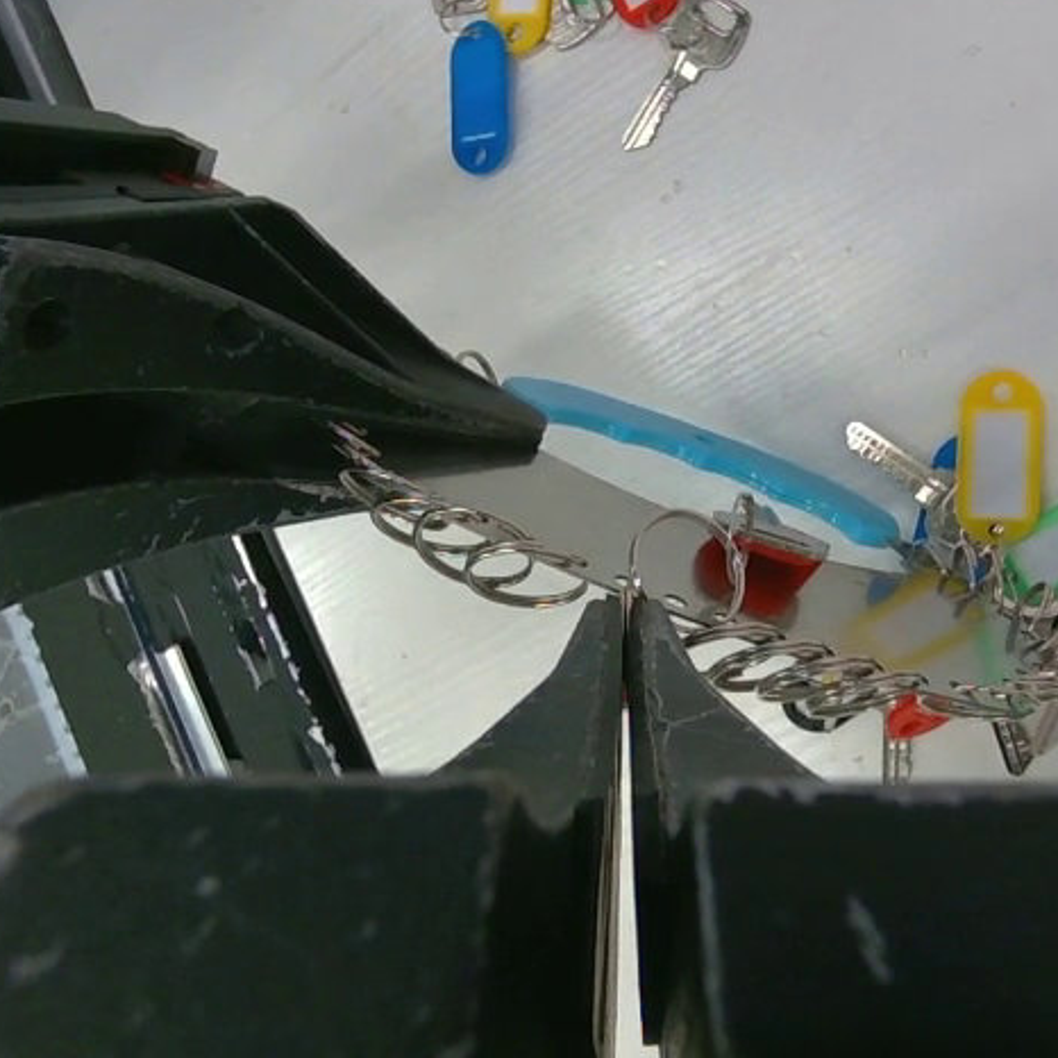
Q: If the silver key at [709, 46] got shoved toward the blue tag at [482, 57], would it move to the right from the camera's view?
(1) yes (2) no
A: 2
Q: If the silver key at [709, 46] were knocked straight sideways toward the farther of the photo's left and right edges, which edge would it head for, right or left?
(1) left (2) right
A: 1
